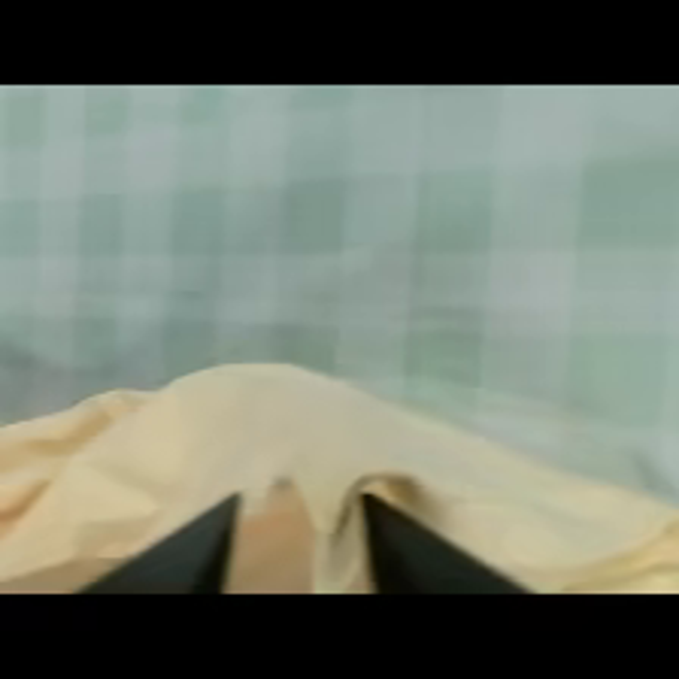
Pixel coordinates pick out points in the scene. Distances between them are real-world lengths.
From the spot at [583, 253] to the spot at [365, 383] it is 12.6 centimetres.
From the spot at [541, 334] to the spot at [465, 119] it is 11.7 centimetres.
From the spot at [386, 304] to the spot at [562, 125] it is 11.9 centimetres.
From the lens, the spot at [544, 401] is about 33.6 centimetres away.
